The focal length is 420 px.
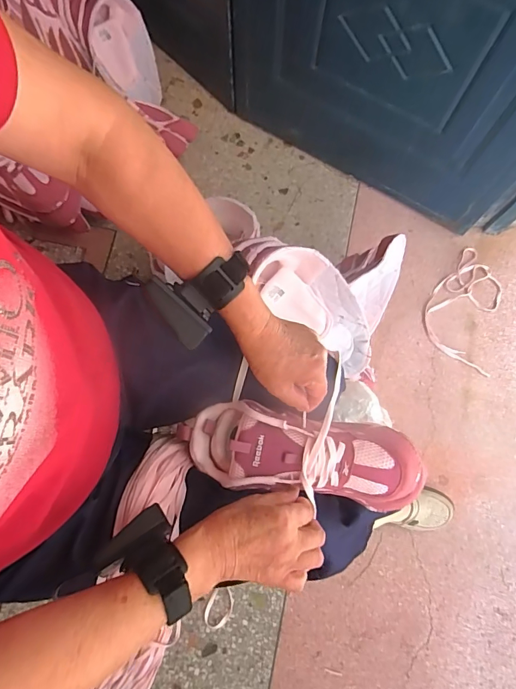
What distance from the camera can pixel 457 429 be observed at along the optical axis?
3.099 ft

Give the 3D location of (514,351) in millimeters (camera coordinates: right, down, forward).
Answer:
(626, 17, 1005)

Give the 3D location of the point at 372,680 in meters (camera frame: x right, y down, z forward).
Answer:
(0.231, 0.677, 0.813)

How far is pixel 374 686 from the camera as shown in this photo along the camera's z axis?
812 mm

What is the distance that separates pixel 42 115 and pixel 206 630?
887mm

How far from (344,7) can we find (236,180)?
415mm

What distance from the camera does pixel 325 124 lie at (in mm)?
965

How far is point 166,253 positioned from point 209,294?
4.8cm

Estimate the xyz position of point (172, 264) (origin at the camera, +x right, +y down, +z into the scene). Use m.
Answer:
(-0.072, -0.067, 0.362)

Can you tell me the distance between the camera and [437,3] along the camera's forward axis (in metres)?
0.658

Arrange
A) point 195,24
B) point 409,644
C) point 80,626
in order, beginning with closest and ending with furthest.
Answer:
point 80,626
point 409,644
point 195,24

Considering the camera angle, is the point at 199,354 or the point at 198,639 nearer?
the point at 199,354

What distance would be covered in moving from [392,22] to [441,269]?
0.522 metres

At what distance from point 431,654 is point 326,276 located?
2.669ft

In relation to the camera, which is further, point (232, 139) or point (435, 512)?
point (232, 139)

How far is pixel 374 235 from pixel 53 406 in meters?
0.928

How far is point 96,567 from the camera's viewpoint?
0.357 metres

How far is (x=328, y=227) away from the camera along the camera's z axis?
1036 millimetres

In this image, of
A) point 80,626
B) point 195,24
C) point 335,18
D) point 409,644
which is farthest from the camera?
point 195,24

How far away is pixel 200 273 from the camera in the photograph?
36.0cm

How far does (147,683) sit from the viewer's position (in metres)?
0.781

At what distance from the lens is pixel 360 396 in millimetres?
643
